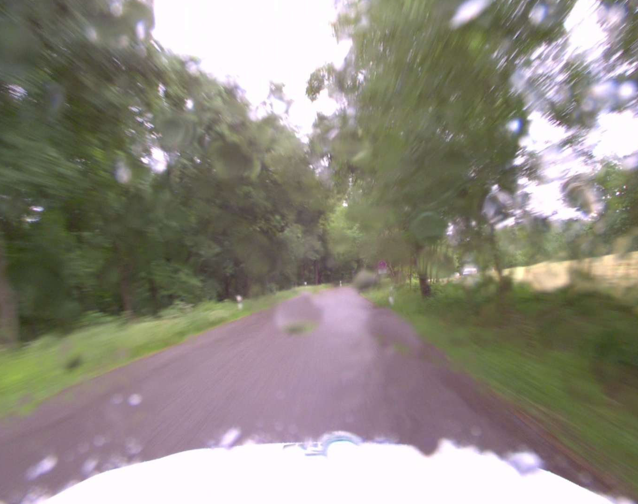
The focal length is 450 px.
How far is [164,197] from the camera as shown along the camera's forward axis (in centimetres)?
2923

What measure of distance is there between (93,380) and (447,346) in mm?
6868

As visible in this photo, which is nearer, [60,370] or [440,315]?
[60,370]

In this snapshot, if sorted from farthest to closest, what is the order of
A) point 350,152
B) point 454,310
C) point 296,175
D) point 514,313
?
1. point 296,175
2. point 454,310
3. point 514,313
4. point 350,152

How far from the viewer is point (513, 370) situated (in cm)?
714

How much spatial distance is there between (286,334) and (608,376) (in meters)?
7.44

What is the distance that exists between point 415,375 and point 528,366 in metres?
2.19

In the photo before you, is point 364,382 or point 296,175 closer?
point 364,382

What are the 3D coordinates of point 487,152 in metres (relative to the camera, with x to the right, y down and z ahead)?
(3.47, -2.00, 9.43)

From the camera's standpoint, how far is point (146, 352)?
33.5 ft

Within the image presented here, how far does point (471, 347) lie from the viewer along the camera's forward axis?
1017 centimetres

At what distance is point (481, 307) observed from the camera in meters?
13.7

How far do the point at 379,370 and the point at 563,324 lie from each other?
14.3 feet

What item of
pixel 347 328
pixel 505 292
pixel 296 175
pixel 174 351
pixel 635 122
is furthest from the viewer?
pixel 296 175

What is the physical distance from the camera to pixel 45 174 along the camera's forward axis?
1123 cm

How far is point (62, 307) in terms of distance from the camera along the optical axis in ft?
54.0

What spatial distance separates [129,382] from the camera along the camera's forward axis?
6.92m

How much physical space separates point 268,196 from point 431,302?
50.1ft

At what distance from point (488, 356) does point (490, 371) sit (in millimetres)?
1386

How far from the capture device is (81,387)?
6.77 meters

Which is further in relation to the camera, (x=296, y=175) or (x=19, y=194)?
(x=296, y=175)

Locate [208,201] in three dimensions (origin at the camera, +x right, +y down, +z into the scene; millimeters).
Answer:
(-7032, -3145, 29023)

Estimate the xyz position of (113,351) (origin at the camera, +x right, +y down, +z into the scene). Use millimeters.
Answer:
(-4230, 2030, 9232)
